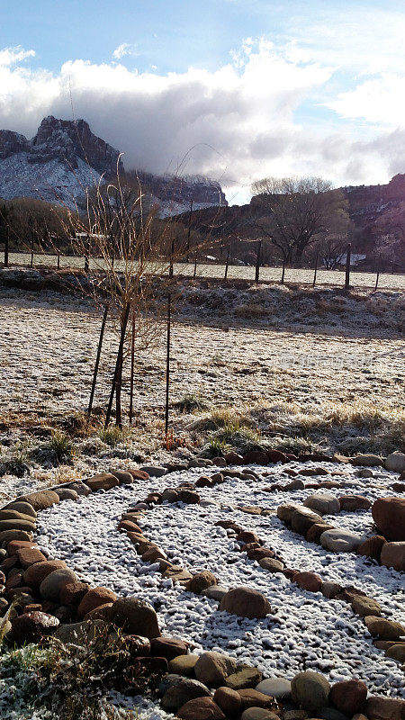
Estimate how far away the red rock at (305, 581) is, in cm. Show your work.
Endpoints: (292, 578), (322, 584)
Physical size: about 17.7 cm
Size in pixels = sqrt((322 - 292)^2 + (584 - 578)^2) = 31 px
Focal length: about 530 px
Depth = focal length * physical size / size in pixels = 530 * 17.7 / 31 = 302.6 cm
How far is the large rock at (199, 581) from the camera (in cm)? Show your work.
Endpoints: (186, 590), (213, 575)
Physical size: about 17.6 cm
Size in pixels = sqrt((213 - 186)^2 + (590 - 575)^2) = 31 px
Depth = focal length * physical size / size in pixels = 530 * 17.6 / 31 = 300.9 cm
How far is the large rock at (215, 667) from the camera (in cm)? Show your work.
Endpoints: (199, 655), (233, 672)
Physical size: about 16.8 cm
Size in pixels = sqrt((233 - 199)^2 + (672 - 655)^2) = 38 px
Depth = focal length * physical size / size in pixels = 530 * 16.8 / 38 = 234.3 cm
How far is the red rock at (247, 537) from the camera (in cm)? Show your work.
Endpoints: (236, 536), (261, 541)
Physical size: about 17.5 cm
Size in pixels = sqrt((261 - 236)^2 + (541 - 536)^2) = 25 px
Depth = focal length * physical size / size in pixels = 530 * 17.5 / 25 = 371.0 cm
